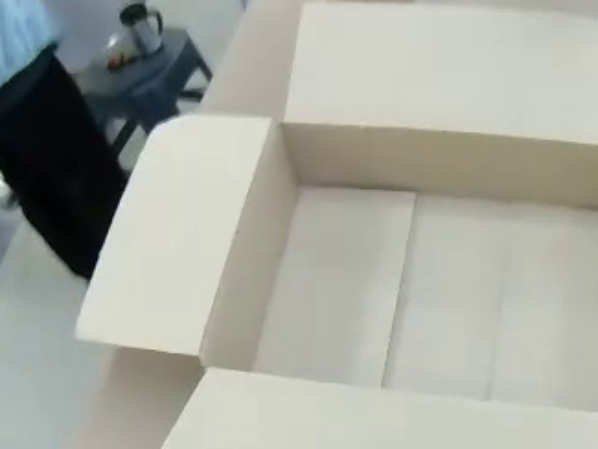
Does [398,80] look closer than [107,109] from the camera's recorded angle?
Yes

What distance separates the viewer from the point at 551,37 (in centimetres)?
59.0

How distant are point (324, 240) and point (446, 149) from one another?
5.92 inches

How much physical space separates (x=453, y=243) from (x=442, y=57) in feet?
0.595

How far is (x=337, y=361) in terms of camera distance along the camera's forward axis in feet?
1.931

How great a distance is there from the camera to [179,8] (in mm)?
2456

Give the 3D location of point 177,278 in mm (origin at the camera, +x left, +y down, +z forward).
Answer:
(100, 43, 542)

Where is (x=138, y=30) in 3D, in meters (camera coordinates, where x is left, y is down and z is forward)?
(0.399, -0.485, 1.582)

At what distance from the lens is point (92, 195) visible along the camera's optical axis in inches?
55.48

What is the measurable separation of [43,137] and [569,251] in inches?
38.68

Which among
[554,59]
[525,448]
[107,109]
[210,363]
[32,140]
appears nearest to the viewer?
[525,448]

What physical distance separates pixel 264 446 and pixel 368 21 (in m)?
0.415

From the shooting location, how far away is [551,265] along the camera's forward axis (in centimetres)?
60.0

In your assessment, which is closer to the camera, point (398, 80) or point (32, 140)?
point (398, 80)

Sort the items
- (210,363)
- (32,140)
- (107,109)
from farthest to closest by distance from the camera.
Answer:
(107,109) > (32,140) > (210,363)

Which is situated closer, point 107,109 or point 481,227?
point 481,227

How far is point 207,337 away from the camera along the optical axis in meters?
0.512

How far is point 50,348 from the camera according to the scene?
1717mm

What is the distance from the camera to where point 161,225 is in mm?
573

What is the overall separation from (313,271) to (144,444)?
0.231 metres

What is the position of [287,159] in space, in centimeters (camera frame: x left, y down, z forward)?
(1.2, -6.5, 66.0)

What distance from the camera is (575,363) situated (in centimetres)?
54.2

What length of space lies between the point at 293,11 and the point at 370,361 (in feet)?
1.695
